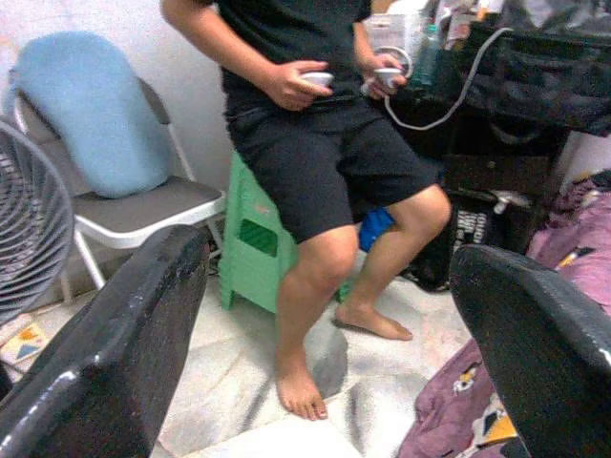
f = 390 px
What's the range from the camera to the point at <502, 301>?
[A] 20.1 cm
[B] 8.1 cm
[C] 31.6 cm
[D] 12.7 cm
[B] 8.1 cm
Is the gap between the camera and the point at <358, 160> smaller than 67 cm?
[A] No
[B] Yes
[A] No
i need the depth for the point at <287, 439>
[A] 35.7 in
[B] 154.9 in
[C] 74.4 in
[A] 35.7 in
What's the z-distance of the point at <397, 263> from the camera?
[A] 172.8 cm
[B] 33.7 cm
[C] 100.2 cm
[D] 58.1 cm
[C] 100.2 cm
